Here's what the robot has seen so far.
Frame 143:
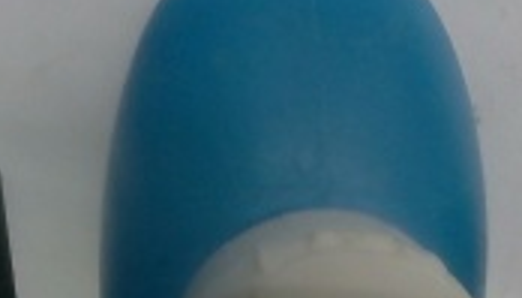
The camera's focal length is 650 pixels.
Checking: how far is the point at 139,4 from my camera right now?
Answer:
9.1 inches.
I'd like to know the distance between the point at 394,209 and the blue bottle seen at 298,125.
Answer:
0.5 inches.
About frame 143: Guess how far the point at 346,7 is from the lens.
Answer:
3.2 inches.
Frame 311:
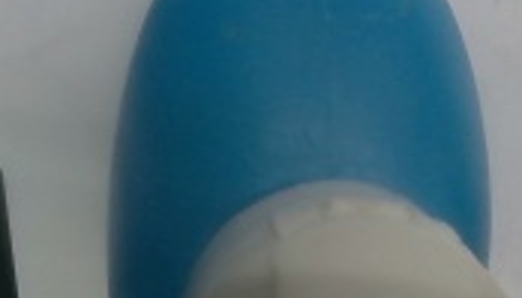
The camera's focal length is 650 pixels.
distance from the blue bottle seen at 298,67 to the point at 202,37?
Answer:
0.5 inches.
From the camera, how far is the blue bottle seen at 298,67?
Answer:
2.9 inches.
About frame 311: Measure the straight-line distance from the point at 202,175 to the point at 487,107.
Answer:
8.1 inches.
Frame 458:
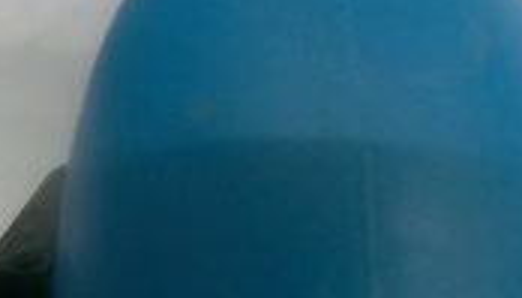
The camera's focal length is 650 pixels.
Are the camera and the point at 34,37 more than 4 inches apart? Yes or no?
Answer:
Yes.
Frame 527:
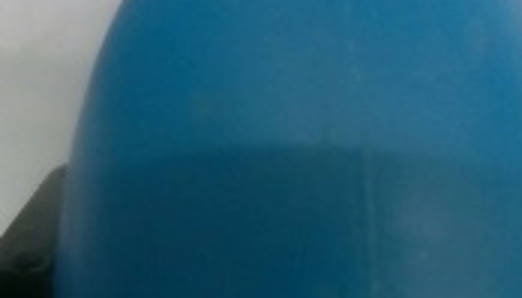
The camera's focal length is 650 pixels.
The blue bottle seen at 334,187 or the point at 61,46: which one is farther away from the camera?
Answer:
The point at 61,46.
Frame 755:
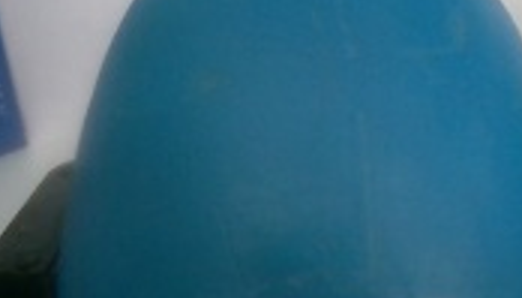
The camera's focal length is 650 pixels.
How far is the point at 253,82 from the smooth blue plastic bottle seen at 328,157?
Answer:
0.5 inches.
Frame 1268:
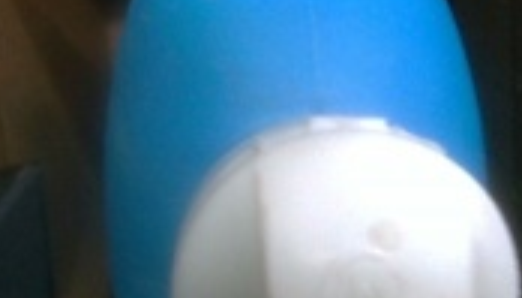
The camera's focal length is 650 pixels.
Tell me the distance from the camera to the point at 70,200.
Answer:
5.7 inches.
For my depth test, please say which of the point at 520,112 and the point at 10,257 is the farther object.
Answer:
The point at 520,112.
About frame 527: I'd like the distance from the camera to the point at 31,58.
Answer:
8.1 inches.
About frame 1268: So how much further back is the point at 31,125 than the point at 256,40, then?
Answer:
2.0 inches.
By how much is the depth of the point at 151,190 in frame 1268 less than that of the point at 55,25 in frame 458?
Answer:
5.0 inches.
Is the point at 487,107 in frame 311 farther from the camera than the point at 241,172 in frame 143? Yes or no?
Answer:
Yes.
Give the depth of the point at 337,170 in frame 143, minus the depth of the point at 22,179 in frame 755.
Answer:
-11.3 inches.
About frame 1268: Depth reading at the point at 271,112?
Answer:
2.9 inches.
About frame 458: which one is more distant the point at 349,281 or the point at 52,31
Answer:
The point at 52,31.
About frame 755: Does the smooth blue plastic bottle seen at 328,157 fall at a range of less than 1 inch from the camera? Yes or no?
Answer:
No.
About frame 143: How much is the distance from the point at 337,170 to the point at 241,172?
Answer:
0.4 inches.
